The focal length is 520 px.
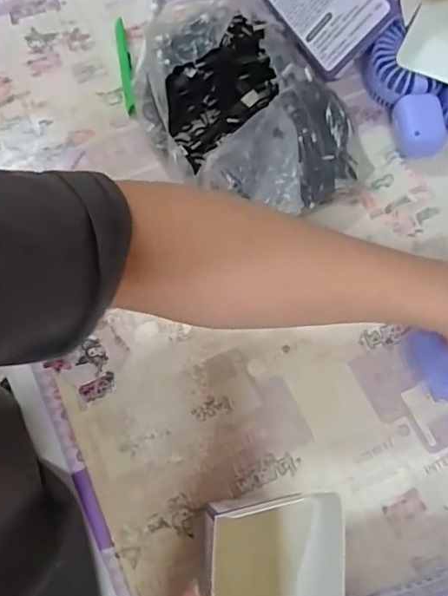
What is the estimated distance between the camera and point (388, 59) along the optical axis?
475mm

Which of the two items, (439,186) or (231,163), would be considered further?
(439,186)

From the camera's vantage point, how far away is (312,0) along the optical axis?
0.454m

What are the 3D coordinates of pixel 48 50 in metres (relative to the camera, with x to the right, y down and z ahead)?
(-0.168, -0.238, 0.512)

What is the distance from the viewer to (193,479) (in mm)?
378

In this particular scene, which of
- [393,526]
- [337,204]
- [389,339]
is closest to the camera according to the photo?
[393,526]

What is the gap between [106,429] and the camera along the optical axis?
15.35 inches

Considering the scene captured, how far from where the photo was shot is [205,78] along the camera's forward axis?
482mm

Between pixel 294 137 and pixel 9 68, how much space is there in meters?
0.284

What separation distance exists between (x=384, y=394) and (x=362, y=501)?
0.082 m

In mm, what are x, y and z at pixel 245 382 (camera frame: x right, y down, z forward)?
(18, 67, 403)

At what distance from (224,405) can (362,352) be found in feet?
0.391

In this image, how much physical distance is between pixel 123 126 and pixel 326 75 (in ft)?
0.633

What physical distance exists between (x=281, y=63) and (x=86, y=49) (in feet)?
0.660

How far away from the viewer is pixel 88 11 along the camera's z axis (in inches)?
21.08

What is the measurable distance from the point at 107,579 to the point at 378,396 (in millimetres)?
239

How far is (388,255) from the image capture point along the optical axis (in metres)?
0.326

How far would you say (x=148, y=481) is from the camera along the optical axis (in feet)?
1.240

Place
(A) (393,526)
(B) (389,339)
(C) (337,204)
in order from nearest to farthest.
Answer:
(A) (393,526) < (B) (389,339) < (C) (337,204)

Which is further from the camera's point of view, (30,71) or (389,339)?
(30,71)

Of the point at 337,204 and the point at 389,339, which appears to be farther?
the point at 337,204

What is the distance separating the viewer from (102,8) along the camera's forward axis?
1.770 ft

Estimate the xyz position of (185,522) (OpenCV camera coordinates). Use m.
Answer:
(-0.027, 0.161, 0.368)
